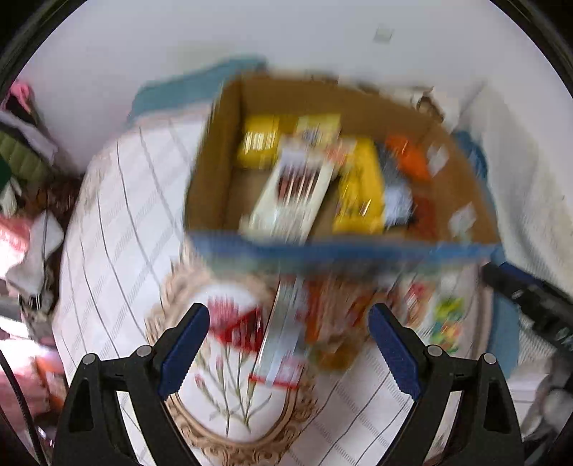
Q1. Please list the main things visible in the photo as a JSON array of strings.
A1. ["open cardboard box", "assorted colourful packets", "patterned tablecloth", "black gripper fingers"]

Q2. How far apart, point to point, are pixel x=109, y=167 and the box near x=211, y=186? No need to be exact.
A2. 28 cm

Q3. From the camera, how far is pixel x=123, y=125? No need to be exact.
A3. 93 cm

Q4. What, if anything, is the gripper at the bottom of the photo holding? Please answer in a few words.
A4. Nothing; its jaws are empty

Q5. Camera distance of the box near x=211, y=186? No need to be exact.
A5. 20 cm

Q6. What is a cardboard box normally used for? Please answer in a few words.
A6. Storing or transporting items

